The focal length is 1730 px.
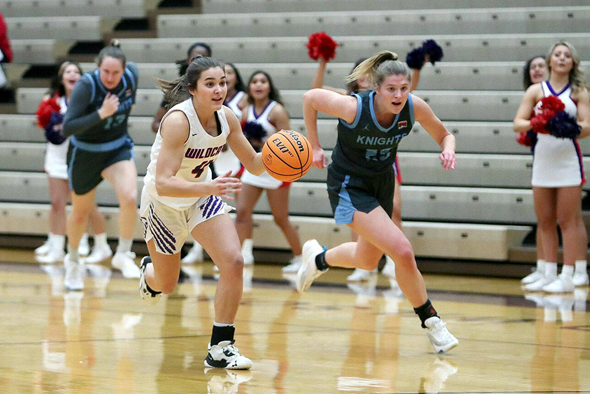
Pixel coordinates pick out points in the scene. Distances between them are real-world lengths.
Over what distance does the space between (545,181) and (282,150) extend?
5.89 m

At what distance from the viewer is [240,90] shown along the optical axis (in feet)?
55.6

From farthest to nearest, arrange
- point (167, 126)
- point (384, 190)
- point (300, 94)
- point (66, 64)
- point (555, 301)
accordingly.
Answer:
point (300, 94) > point (66, 64) > point (555, 301) > point (384, 190) > point (167, 126)

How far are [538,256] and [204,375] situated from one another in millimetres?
7260

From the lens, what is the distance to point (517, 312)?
12.4 metres

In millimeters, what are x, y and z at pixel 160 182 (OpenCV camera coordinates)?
(-655, -69, 8390)

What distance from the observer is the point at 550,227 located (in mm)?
14470

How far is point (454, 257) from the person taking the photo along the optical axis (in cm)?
1681

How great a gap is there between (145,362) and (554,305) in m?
4.83

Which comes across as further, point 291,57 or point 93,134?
point 291,57

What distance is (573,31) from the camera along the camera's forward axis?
19.8 meters

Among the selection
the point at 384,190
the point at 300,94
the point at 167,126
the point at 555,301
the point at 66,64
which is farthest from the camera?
the point at 300,94

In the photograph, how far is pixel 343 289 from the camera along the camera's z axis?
48.7ft

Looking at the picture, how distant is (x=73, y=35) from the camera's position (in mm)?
25280

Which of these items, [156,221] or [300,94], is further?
[300,94]

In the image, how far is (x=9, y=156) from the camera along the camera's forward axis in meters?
21.9

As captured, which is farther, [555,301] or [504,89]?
[504,89]

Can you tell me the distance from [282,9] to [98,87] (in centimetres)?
973

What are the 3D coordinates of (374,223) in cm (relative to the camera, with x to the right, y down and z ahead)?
(44, 15, 962)

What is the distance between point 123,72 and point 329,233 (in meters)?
4.45

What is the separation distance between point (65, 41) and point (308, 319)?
14016 millimetres

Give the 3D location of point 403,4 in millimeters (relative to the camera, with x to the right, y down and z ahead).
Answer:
(1388, -2455, 22048)

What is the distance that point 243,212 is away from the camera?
16609 mm
